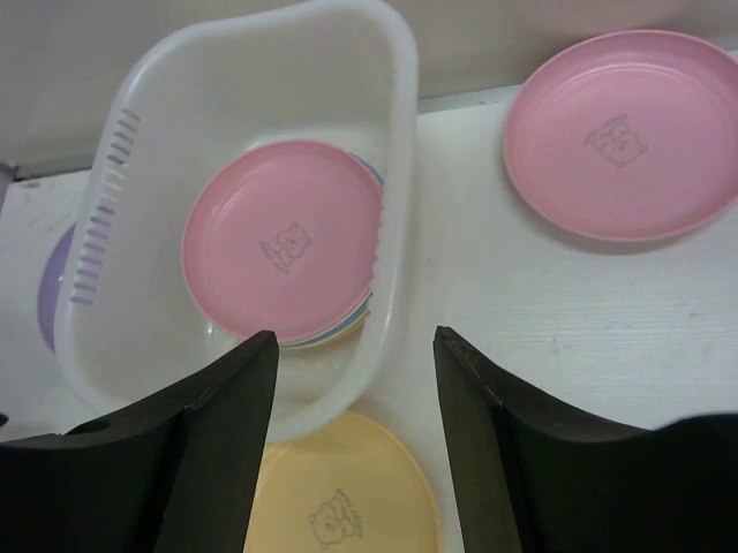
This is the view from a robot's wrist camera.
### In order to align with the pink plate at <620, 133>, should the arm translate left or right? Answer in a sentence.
I'd say right.

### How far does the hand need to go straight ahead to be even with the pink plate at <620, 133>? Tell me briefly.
About 0.276 m.

